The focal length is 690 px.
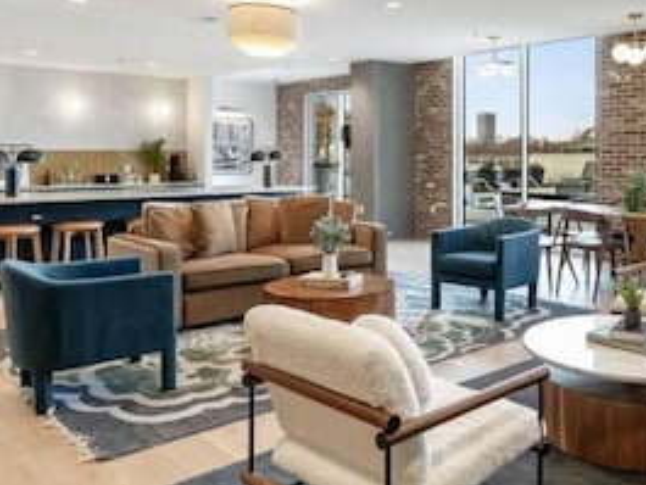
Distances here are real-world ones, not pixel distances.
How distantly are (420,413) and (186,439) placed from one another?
1.83 meters

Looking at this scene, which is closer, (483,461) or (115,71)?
(483,461)

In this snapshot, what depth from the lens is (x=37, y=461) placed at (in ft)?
11.5

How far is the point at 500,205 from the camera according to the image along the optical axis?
30.4 feet

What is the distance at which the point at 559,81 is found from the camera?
8688 mm

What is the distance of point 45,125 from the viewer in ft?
39.3

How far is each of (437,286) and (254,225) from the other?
5.85ft

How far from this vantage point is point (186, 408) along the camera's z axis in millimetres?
4026

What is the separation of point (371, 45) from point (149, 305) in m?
5.79

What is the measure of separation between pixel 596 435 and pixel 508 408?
2.31ft

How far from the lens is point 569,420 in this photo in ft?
9.94

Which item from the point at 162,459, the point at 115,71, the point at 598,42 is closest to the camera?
the point at 162,459

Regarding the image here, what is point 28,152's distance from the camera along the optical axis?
919 cm

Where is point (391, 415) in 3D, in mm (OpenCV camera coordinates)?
(207, 470, 1965)

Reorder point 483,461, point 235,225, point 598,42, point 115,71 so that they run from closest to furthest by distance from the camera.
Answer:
1. point 483,461
2. point 235,225
3. point 598,42
4. point 115,71

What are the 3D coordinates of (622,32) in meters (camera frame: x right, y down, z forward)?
(3.59, -2.51, 7.52)

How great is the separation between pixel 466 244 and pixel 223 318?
6.83 ft

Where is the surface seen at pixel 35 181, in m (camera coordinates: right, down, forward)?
(-4.45, -1.07, 12.26)

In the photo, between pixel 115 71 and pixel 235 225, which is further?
pixel 115 71

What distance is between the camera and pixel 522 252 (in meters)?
5.57

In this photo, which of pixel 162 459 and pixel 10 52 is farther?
pixel 10 52

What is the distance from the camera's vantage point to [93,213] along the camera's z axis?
806cm

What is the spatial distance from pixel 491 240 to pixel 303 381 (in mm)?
4095
